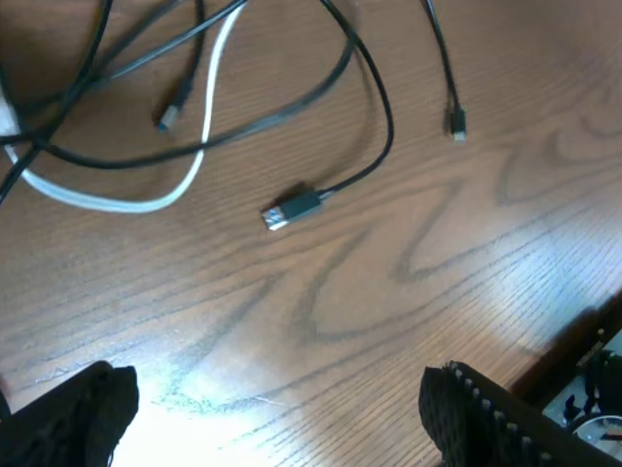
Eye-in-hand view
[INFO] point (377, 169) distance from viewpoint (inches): 13.2
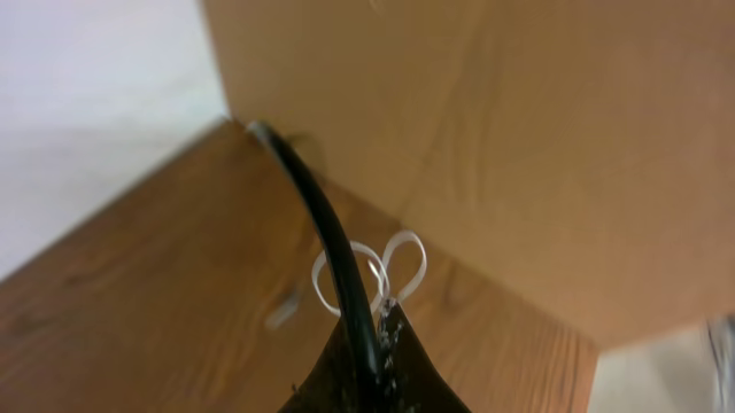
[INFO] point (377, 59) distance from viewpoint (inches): 17.2
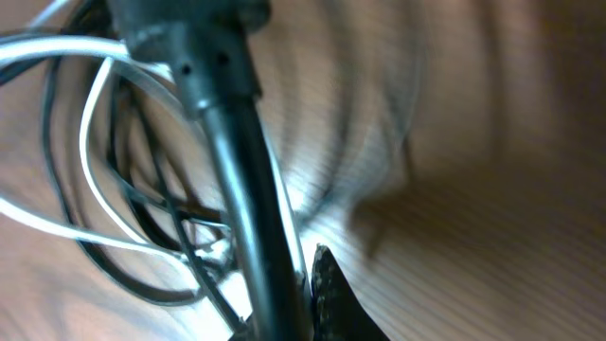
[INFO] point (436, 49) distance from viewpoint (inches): 4.5
